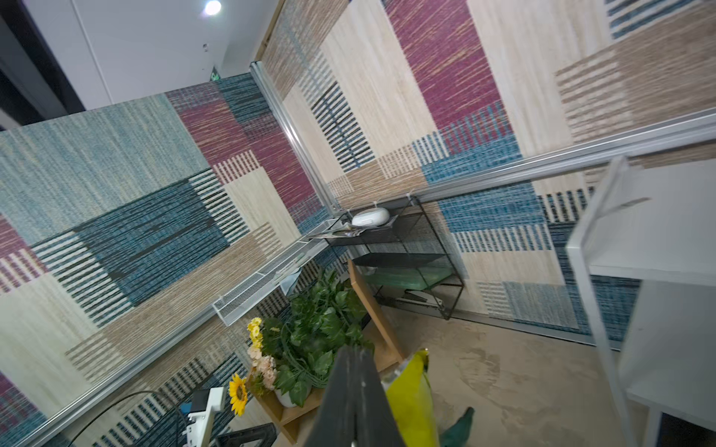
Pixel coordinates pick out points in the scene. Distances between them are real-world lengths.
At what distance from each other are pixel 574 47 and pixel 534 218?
28.6cm

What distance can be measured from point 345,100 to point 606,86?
513 mm

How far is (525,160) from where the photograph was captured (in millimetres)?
471

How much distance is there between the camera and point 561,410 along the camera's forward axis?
461 mm

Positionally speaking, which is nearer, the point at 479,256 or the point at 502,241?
the point at 502,241

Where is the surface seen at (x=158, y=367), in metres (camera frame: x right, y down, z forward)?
(-0.497, 0.346, 0.639)

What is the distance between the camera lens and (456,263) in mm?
722

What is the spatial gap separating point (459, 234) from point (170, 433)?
88.6 cm

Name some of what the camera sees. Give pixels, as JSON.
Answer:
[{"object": "shelf", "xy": [666, 216]}, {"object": "yellow bag", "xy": [411, 395]}]

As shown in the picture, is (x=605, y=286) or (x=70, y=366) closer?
(x=605, y=286)

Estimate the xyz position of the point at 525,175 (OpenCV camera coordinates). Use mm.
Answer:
(314, -79, 461)

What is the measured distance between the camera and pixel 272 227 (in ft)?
2.783

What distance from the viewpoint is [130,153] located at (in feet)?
2.108

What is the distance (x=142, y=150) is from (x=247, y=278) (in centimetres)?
41.9

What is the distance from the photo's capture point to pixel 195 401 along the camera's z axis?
15.94 inches

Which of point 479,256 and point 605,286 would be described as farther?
point 479,256

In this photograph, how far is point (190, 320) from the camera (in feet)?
2.201

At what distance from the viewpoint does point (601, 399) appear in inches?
17.60
